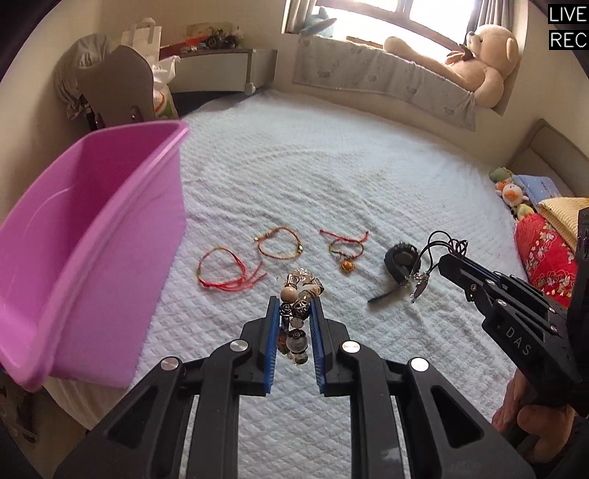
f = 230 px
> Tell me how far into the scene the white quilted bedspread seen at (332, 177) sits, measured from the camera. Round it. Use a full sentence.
The white quilted bedspread seen at (332, 177) is at a depth of 52 centimetres.
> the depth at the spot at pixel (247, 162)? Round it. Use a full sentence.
The distance between the lens and the spot at pixel (247, 162) is 53 centimetres.
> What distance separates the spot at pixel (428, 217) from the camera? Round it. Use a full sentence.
The distance from the camera to the spot at pixel (428, 217) is 51 centimetres.
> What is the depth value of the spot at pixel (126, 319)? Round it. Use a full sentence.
The distance from the camera to the spot at pixel (126, 319) is 19 centimetres.
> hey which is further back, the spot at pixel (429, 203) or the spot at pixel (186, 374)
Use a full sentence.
Looking at the spot at pixel (429, 203) and the spot at pixel (186, 374), the one further back is the spot at pixel (429, 203).
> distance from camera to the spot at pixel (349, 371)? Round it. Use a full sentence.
The scene depth at the spot at pixel (349, 371) is 7 centimetres.
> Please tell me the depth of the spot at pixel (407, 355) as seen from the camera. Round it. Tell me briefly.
The spot at pixel (407, 355) sits 28 centimetres from the camera.
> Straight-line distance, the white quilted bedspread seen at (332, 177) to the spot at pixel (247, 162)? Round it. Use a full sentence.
The distance of the white quilted bedspread seen at (332, 177) from the spot at pixel (247, 162) is about 21 centimetres.
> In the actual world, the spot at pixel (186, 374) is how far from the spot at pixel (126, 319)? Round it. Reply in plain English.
Straight-line distance, the spot at pixel (186, 374) to the spot at pixel (126, 319): 20 centimetres.
